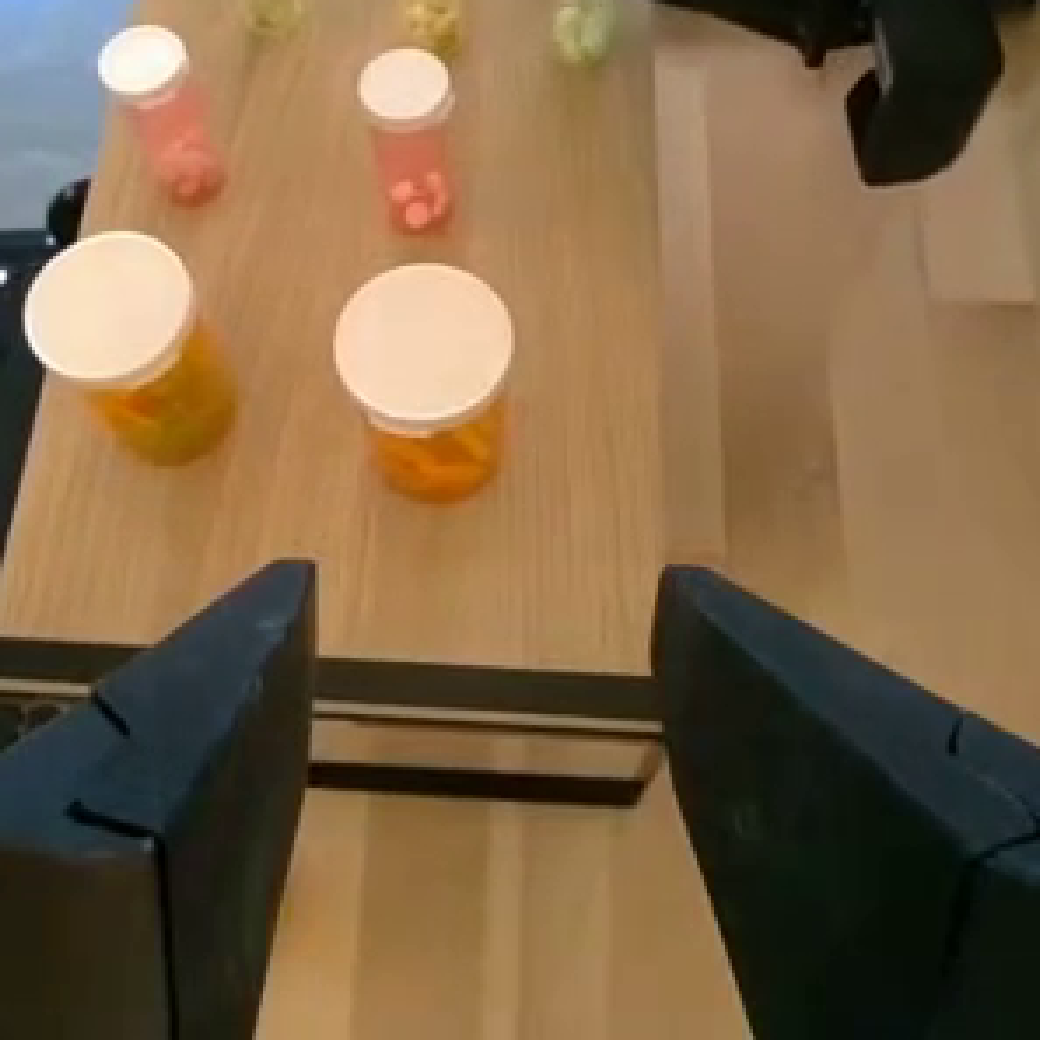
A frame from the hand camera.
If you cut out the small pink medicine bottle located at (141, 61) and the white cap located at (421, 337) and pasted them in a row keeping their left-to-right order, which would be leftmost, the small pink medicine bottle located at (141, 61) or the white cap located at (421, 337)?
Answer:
The small pink medicine bottle
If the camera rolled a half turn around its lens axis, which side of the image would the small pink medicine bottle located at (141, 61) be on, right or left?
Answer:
Right
